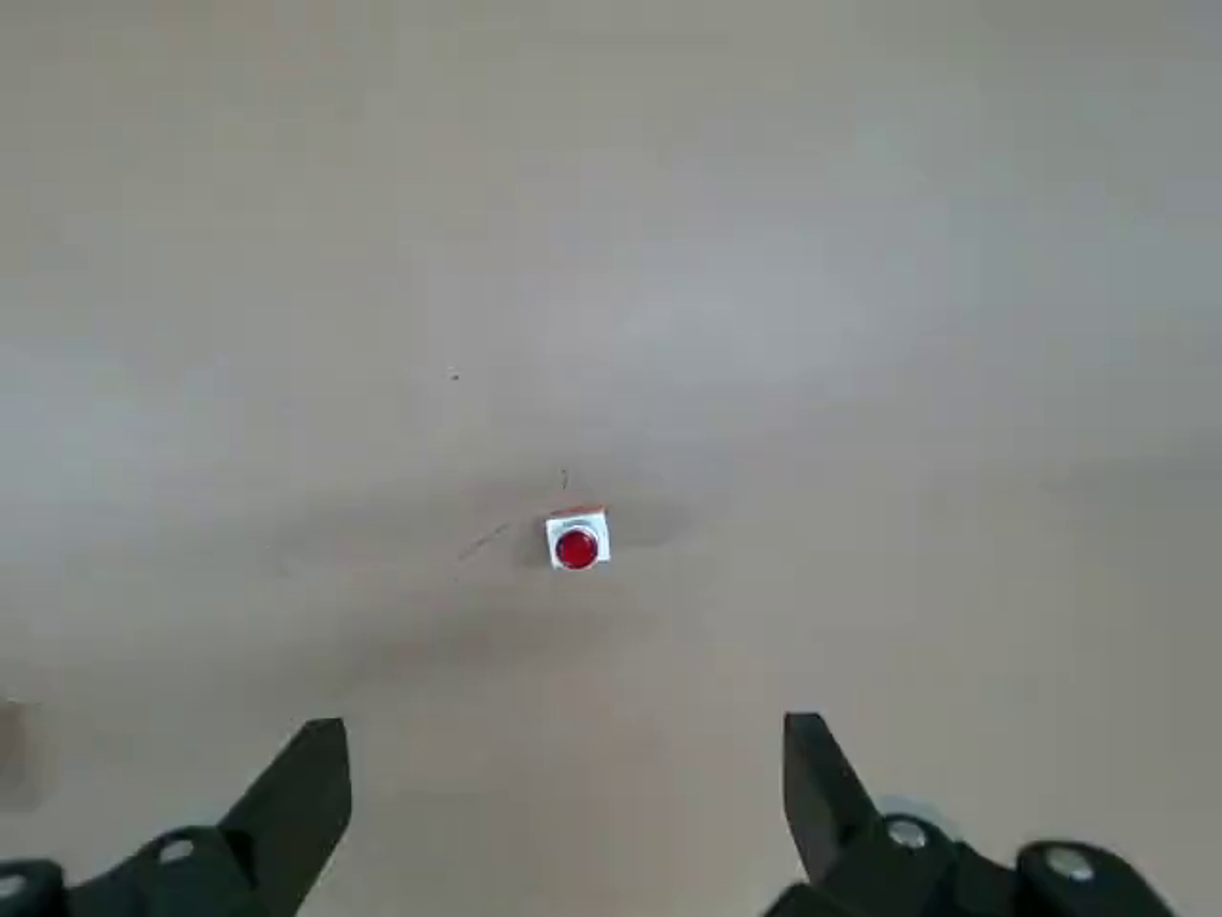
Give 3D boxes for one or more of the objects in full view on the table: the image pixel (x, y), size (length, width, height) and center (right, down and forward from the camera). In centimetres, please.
1. white cube red button: [577, 537], [3.9, 3.1, 8.7], [-2.1, 4.7, 46.7] cm

